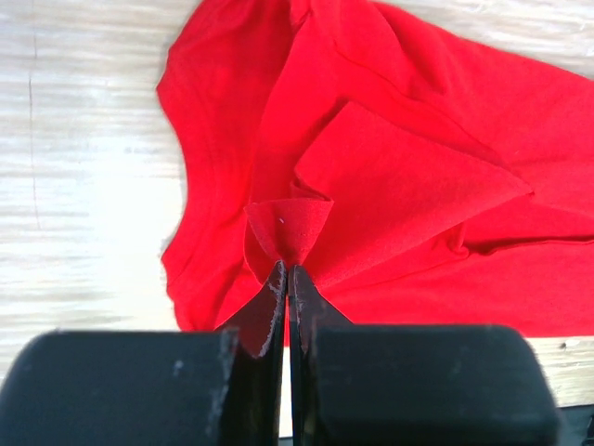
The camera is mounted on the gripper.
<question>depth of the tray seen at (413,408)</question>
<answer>tray not found</answer>
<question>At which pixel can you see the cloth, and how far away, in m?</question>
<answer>(390,177), 0.267m</answer>
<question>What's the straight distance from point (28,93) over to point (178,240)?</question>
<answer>approximately 0.133m</answer>
